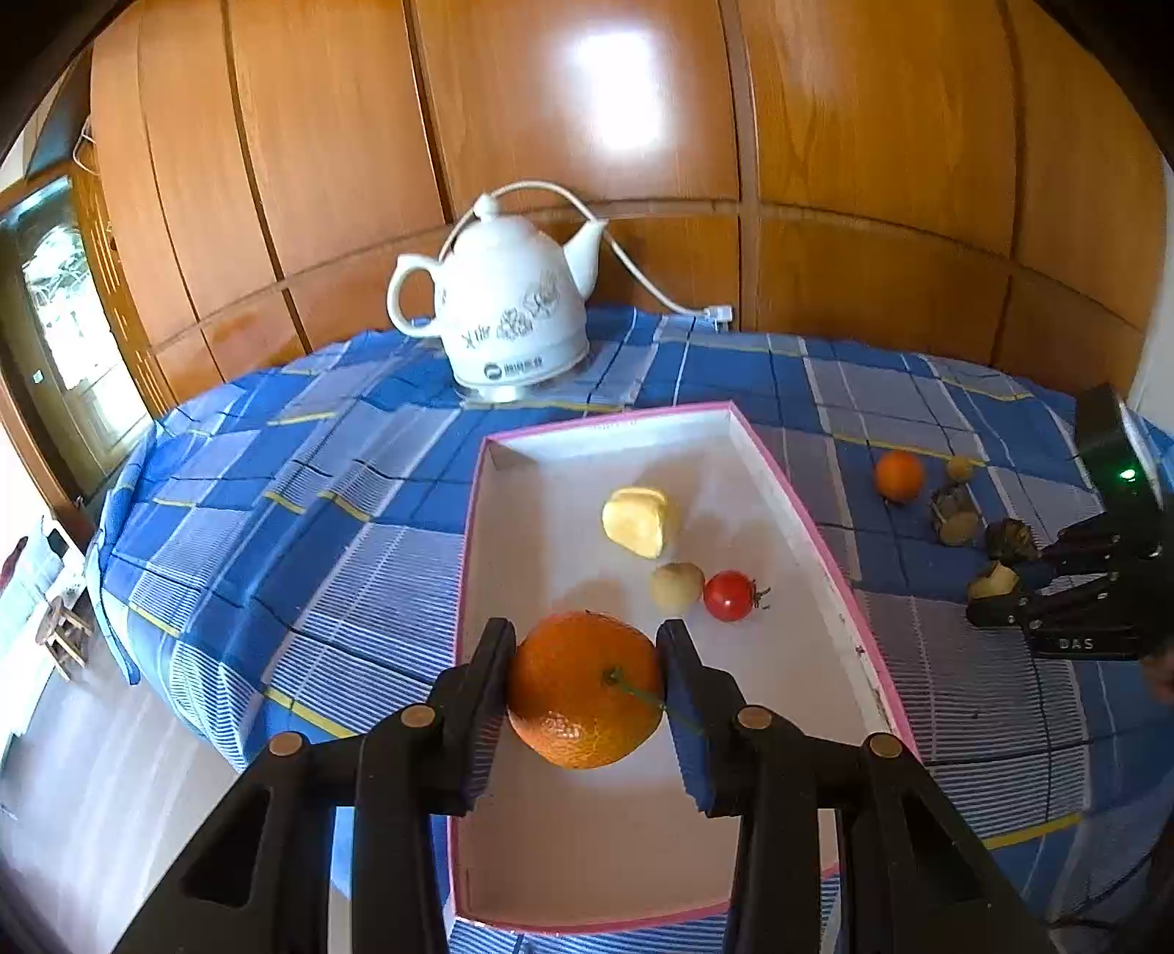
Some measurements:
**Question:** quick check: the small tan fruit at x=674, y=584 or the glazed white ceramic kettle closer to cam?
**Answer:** the small tan fruit

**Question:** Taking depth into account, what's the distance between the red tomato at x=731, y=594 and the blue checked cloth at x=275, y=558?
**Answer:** 30.1 centimetres

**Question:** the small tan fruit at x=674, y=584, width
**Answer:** 2.7 centimetres

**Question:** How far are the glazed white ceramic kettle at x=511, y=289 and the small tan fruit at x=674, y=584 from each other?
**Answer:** 29.6 centimetres

